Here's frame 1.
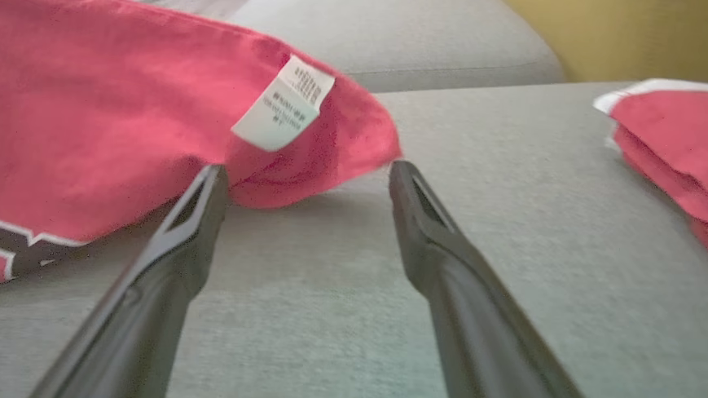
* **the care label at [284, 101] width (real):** 0.026 meters.
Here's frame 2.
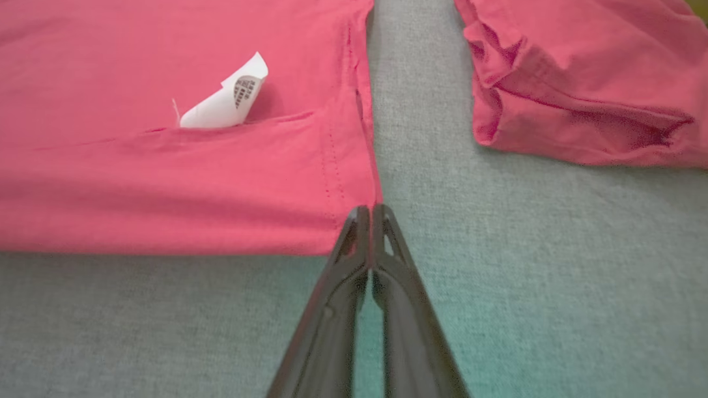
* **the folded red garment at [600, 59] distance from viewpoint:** 0.149 meters.
